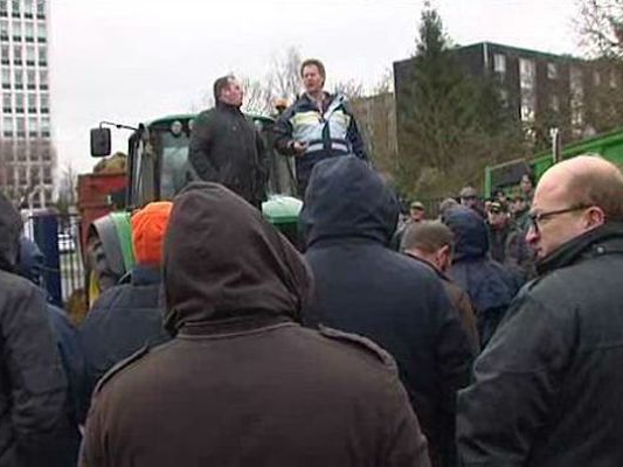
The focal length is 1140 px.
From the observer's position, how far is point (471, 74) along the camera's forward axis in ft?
193

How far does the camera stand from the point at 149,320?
184 inches

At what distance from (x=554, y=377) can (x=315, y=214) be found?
4.02 feet

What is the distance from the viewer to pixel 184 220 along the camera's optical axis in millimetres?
2649

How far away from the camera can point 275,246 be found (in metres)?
2.66

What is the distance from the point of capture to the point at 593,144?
1285 cm

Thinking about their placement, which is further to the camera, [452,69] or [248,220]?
[452,69]

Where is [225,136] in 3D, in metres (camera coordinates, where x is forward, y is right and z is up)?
(8.72, -0.66, 0.75)

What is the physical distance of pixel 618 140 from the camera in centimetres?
1207

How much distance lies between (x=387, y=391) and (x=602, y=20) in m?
28.1

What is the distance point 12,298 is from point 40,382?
1.16 ft

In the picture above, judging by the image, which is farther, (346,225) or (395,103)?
(395,103)

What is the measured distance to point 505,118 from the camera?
50737 millimetres

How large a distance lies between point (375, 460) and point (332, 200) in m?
1.79

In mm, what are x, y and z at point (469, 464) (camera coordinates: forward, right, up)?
(3530, 488, -715)

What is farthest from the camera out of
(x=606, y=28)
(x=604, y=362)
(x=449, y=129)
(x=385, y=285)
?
(x=449, y=129)

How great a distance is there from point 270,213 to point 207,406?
23.0 ft

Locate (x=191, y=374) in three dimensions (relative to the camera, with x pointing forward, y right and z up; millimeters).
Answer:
(2563, -271, -317)

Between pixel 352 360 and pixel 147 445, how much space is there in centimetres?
50

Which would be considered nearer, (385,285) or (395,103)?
(385,285)

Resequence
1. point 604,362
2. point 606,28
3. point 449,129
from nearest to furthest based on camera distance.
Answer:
point 604,362 → point 606,28 → point 449,129

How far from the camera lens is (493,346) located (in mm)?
3544

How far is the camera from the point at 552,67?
45399mm
